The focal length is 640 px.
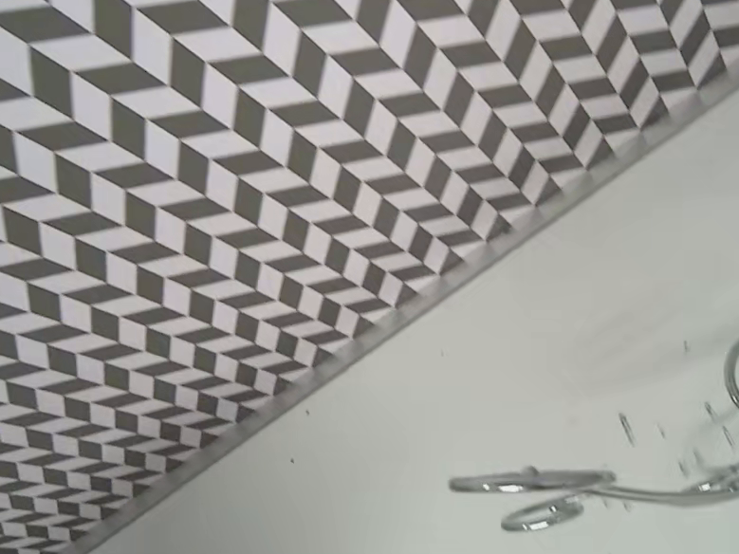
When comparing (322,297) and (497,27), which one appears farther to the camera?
(322,297)

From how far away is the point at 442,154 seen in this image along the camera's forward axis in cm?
43.6

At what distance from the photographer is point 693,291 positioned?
0.368 metres

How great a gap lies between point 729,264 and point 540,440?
15.7 centimetres

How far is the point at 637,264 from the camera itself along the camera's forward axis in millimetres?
400

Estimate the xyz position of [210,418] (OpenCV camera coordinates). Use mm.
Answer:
(-137, 119, 620)

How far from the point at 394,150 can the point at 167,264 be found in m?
0.174

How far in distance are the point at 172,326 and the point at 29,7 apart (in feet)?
0.821

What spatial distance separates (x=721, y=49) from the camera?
15.76 inches

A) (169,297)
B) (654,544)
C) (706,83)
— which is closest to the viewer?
(654,544)

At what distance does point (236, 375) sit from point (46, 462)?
0.613ft

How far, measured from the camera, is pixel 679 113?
0.422 meters

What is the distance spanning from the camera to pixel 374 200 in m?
0.460

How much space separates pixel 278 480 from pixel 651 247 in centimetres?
33.9

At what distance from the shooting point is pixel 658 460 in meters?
0.345

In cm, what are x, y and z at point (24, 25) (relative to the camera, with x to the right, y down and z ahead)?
(-15.8, -11.1, 33.2)

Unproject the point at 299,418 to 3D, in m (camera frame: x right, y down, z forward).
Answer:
(-0.052, 0.109, 0.552)

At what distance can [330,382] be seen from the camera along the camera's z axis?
1.778ft

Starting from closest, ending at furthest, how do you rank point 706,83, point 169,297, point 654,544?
1. point 654,544
2. point 706,83
3. point 169,297

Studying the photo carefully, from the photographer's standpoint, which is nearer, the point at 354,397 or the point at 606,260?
the point at 606,260

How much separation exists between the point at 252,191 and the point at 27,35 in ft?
0.473

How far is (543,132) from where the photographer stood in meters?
0.432

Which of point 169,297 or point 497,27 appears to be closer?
point 497,27
